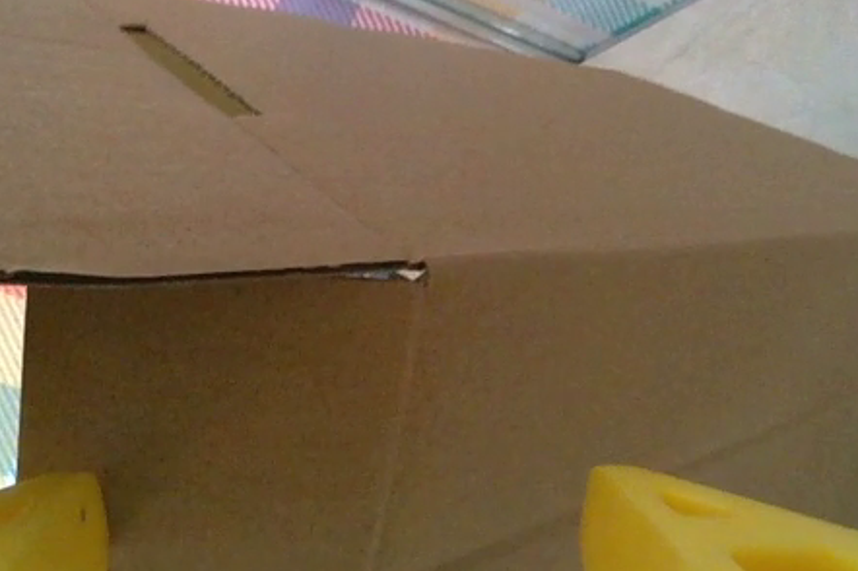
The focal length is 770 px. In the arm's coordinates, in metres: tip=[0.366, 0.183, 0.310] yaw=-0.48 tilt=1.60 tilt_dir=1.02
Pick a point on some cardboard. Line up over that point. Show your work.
Cardboard: pixel (365, 284)
Where the gripper would land: (340, 507)
Gap right in the picture: about 0.021 m
Gap up in the picture: about 0.018 m
Picture right, in the arm's axes = (cos(yaw), sin(yaw)) = (cos(-0.48), sin(-0.48)) = (0.887, -0.462)
Picture up, in the arm's axes = (-sin(yaw), cos(yaw)) = (0.462, 0.887)
Move = gap right * picture right + gap up * picture up = 0.021 * (0.887, -0.462) + 0.018 * (0.462, 0.887) = (0.027, 0.006) m
New position = tip + move = (0.366, 0.183) + (0.027, 0.006) = (0.393, 0.189) m
Length of the move = sqrt(0.027^2 + 0.006^2) = 0.028 m
Lined up before moving (within 0.02 m)? 0.028 >= 0.02, so no
